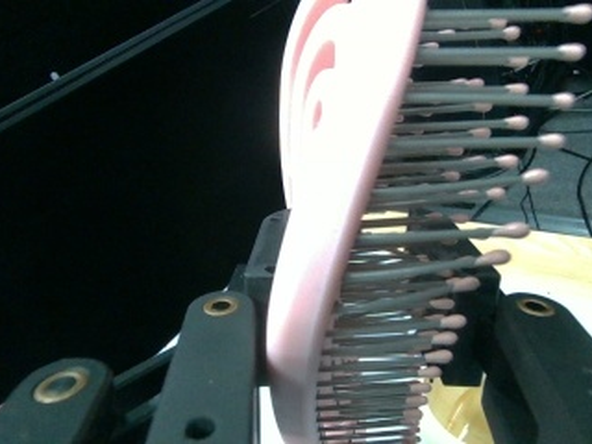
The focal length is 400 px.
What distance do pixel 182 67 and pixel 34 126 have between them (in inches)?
16.08

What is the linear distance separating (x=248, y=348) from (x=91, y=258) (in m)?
1.15

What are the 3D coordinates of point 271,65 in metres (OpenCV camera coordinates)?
(-0.080, -0.513, 1.321)

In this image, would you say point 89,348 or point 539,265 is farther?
point 89,348

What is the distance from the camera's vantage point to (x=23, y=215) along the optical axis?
3.188 feet

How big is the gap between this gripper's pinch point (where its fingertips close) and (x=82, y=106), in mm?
1084

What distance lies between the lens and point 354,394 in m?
0.08

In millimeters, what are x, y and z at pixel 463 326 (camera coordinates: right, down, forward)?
(32, 20, 76)

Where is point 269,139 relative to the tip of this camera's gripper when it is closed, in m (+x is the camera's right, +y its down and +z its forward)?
(-0.103, -0.286, 1.259)

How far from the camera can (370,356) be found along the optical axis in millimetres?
75

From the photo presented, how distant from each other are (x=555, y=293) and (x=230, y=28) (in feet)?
3.82

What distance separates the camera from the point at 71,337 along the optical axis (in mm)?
1085

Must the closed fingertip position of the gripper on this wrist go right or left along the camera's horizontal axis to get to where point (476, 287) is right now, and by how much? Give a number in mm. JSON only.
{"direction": "right", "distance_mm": 20}

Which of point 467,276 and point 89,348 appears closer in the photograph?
point 467,276

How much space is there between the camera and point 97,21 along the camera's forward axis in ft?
3.39

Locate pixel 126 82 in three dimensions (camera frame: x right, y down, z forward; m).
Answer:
(-0.439, -0.364, 1.063)

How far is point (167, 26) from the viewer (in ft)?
3.64

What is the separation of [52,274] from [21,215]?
0.17 m

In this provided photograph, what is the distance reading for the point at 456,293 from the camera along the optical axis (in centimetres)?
7.4

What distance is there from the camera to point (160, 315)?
4.037 feet

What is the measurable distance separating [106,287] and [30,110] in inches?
18.89

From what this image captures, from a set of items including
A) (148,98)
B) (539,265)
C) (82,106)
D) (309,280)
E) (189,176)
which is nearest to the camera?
(309,280)

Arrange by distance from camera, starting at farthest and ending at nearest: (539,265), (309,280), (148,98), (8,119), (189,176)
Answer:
(189,176), (148,98), (8,119), (539,265), (309,280)

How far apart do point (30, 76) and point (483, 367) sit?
3.827 ft

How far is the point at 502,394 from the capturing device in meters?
0.07

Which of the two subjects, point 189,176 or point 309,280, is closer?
point 309,280

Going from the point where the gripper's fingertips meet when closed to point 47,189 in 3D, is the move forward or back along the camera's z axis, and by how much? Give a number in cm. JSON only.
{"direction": "forward", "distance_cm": 88.1}
